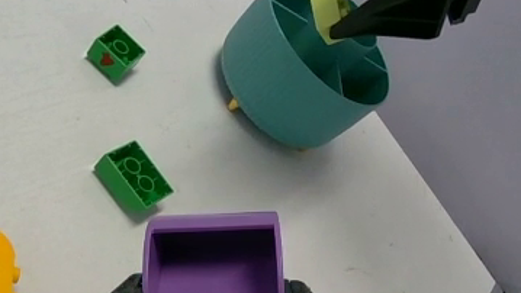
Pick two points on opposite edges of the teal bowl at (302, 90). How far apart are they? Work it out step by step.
Real span ≈ 13.7 cm
Edges: (244, 14), (357, 121)
Span in the image = √((357 - 244)² + (121 - 14)²) = 156 px
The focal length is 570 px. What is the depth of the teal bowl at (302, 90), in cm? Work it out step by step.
Distance from the camera = focal length × real span / span in the image = 570 × 13.7 / 156 = 50.1 cm
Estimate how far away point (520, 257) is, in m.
0.733
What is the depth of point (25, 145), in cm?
38.3
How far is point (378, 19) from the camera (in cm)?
40.4
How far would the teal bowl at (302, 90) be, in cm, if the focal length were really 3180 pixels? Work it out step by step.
Distance from the camera = focal length × real span / span in the image = 3180 × 13.7 / 156 = 279.3 cm
